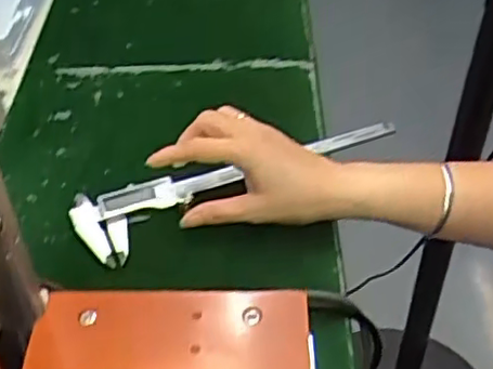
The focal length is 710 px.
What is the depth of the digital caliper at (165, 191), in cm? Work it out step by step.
Edge pixels: (69, 209), (394, 132)
True span ≈ 28.2 cm
Span in pixels = √((394 − 69)² + (209 − 132)²) = 334 px
Depth = focal length × true span / span in pixels = 710 × 28.2 / 334 = 59.9 cm
